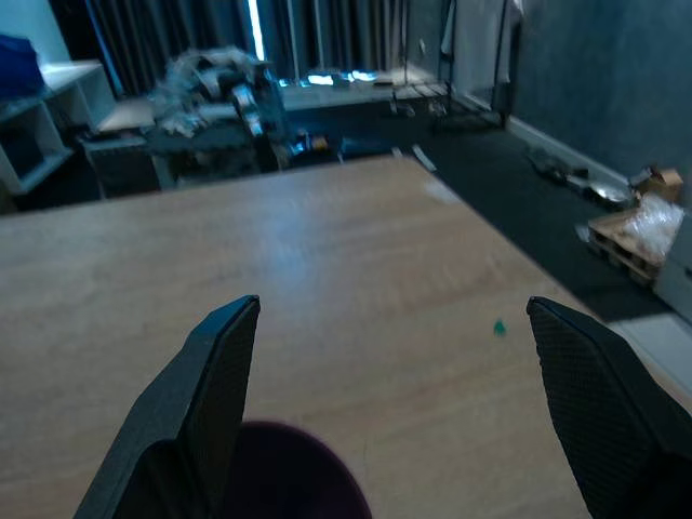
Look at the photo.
For this photo, is point x=17, y=313 or point x=400, y=406 closer to the camera?
point x=400, y=406
Is point x=354, y=269 more than 35 inches from where the picture was taken?
no
Find the distance between point x=354, y=269 and point x=296, y=340. Report lengths in inches. No need to be exact.
4 inches
What depth does the camera see point x=58, y=245 at, in inches? No need to be exact.
18 inches
Depth to point x=589, y=420, please. Report lengths in inches. No need to be exact.
3 inches
Given point x=597, y=327 and point x=296, y=340, return the one farther from the camera.
point x=296, y=340
